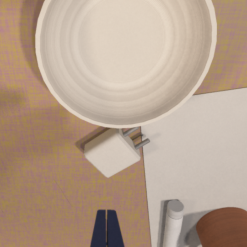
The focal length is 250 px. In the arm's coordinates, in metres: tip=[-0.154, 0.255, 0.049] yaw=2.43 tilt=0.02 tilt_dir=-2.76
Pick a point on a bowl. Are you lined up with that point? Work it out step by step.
Bowl: at (125, 56)
Where the gripper would land: (103, 104)
Error right in the image ≈ 0.018 m
Error up in the image ≈ 0.036 m
Image right, in the arm's axes = (cos(yaw), sin(yaw)) = (cos(2.43), sin(2.43)) = (-0.757, 0.653)
Image up, in the arm's axes = (-sin(yaw), cos(yaw)) = (-0.653, -0.757)
Move = error right * image right + error up * image up = 0.018 * (-0.757, 0.653) + 0.036 * (-0.653, -0.757) = (-0.037, -0.015) m
Goal = tip + move = (-0.154, 0.255) + (-0.037, -0.015) = (-0.191, 0.240) m
Length of the move = sqrt((-0.037)^2 + (-0.015)^2) = 0.040 m
Lined up (within 0.02 m)? 0.040 >= 0.02, so no
